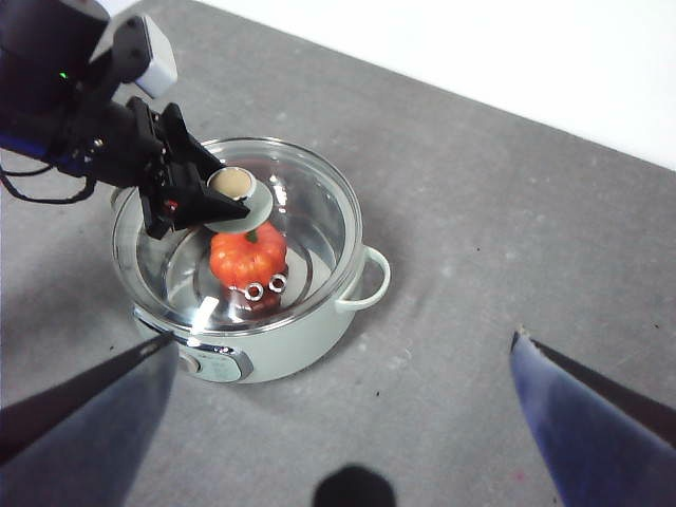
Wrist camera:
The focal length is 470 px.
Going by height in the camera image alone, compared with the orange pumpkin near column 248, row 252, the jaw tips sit lower.
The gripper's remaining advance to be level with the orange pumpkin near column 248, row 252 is 33.8 centimetres.
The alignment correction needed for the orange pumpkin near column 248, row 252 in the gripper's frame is 9.9 centimetres left and 10.4 centimetres down.
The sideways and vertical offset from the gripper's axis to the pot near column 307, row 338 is 3.6 centimetres left and 16.7 centimetres down.
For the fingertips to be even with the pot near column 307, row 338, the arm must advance 27.5 centimetres.
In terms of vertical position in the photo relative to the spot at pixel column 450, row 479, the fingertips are further up.
